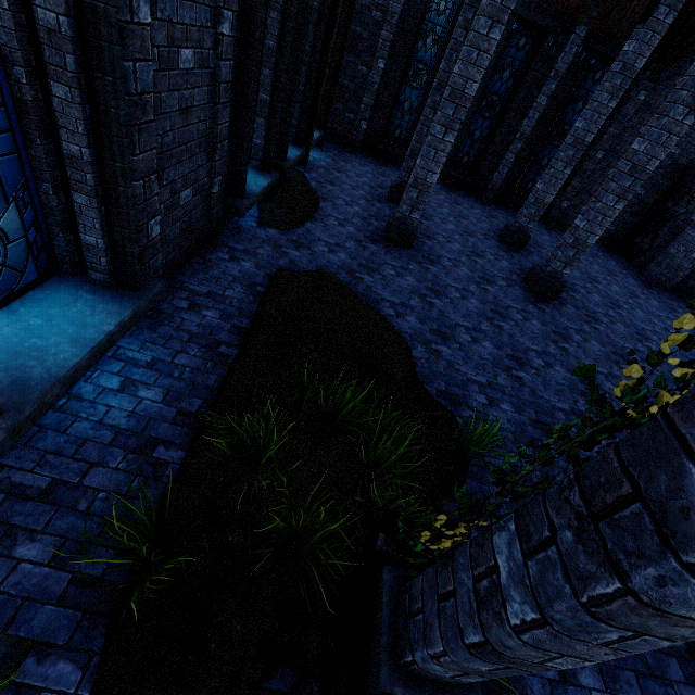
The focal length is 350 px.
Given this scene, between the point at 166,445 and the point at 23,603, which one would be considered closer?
the point at 23,603

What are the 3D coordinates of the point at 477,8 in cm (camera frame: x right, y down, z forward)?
(296, -774, 793)

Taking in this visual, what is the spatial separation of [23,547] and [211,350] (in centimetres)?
237

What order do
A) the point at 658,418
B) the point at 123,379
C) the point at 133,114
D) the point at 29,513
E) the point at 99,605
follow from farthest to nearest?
the point at 123,379
the point at 133,114
the point at 29,513
the point at 99,605
the point at 658,418

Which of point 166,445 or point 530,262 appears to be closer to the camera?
point 166,445

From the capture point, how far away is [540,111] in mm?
12773

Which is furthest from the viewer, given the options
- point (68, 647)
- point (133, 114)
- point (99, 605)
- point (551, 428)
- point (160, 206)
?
point (551, 428)

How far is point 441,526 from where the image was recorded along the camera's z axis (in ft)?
11.6

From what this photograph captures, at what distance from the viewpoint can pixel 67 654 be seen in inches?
85.0

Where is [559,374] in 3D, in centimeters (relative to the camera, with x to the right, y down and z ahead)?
(391, 49, 641)

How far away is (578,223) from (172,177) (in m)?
8.39

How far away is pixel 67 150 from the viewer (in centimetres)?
276

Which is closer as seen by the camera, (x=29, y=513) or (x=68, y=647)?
(x=68, y=647)

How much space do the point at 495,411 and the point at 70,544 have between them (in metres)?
4.94

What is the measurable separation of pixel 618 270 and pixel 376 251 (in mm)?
11082

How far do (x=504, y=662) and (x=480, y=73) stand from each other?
8.16 m

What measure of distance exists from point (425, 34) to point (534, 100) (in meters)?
4.58

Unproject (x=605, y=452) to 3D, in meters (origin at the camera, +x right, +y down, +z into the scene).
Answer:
(0.96, 0.39, 1.30)

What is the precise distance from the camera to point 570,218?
592 inches

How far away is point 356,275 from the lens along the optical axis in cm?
678

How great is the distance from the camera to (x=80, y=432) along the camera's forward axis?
3.13 meters

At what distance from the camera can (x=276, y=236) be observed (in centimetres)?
693

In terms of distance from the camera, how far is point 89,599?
237 cm
